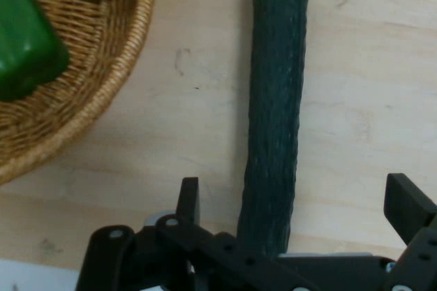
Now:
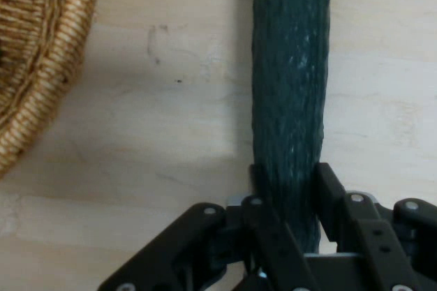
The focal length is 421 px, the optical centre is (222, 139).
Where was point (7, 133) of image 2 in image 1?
[90, 102]
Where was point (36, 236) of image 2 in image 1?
[84, 199]
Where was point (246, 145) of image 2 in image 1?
[245, 136]
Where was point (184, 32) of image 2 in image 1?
[202, 54]
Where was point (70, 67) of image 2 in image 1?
[133, 62]
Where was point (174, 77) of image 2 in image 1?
[193, 85]
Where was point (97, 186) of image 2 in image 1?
[132, 163]
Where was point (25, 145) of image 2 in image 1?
[99, 112]
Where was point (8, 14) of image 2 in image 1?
[74, 35]
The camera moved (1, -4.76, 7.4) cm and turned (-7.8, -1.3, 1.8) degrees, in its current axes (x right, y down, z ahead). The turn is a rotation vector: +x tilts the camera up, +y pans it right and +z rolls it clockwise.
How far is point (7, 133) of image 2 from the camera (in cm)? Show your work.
Same point in image 1: (90, 102)
Lens distortion: small
Without the rotation = (90, 102) rotated by (7.8, 1.3, -1.8) degrees = (96, 48)
Parallax in x = 96 - 7 = 89 px
Pixels from centre = 96 - 222 = -126 px
Depth = (focal length * move right - pixels from centre * move ahead) / parallax = (421 * 1 - (-126) * 7.4) / 89 = (421 - (-932.4)) / 89 = 1353.4 / 89 = 15.2 cm
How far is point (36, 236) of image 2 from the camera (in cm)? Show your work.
Same point in image 1: (84, 199)
Lens distortion: small
Without the rotation = (84, 199) rotated by (7.8, 1.3, -1.8) degrees = (97, 145)
Parallax in y = 145 - 236 = -91 px
Pixels from centre = 145 - 139 = 6 px
Depth = (focal length * move down - pixels from centre * move ahead) / parallax = (421 * (-4.76) - 6 * 7.4) / (-91) = (-2003.96 - 44.4) / (-91) = -2048.36 / (-91) = 22.5 cm
